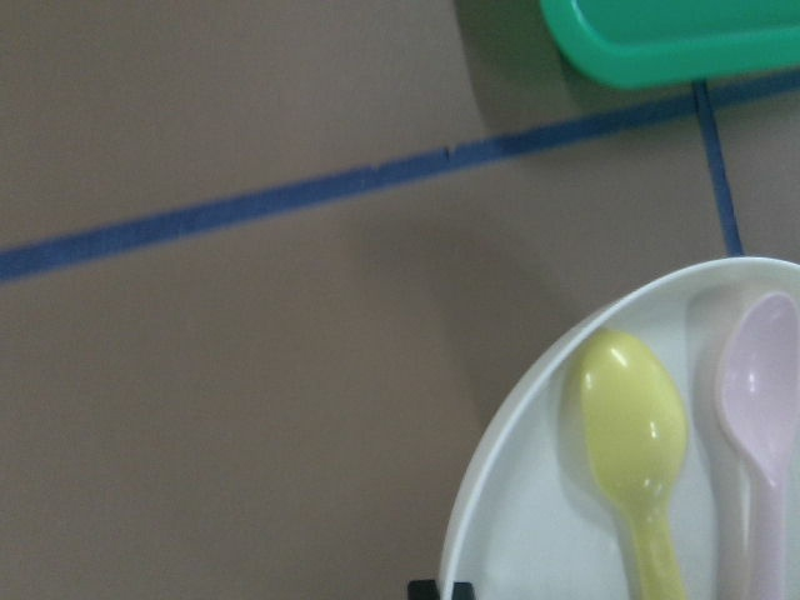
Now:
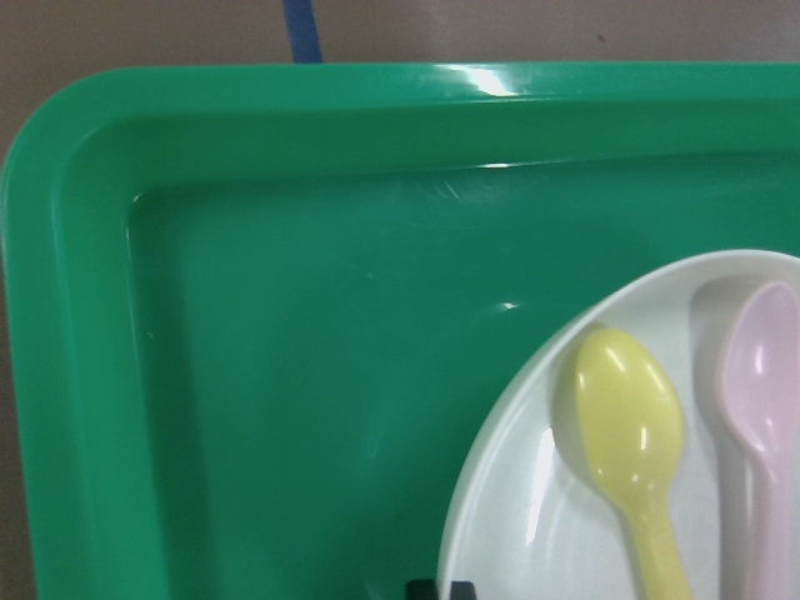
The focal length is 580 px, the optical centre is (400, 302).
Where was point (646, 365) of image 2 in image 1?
moved
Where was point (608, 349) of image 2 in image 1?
moved
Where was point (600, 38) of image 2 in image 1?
out of view
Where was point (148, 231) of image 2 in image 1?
out of view
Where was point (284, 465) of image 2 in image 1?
out of view
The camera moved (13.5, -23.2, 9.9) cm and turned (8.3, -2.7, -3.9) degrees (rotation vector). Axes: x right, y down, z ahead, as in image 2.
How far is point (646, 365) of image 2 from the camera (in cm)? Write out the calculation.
Match in image 1: it moved, so can't triangulate
Depth by eye ~ 17.1 cm
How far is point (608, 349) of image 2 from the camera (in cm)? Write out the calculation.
Match in image 1: it moved, so can't triangulate
Depth by eye ~ 16.8 cm
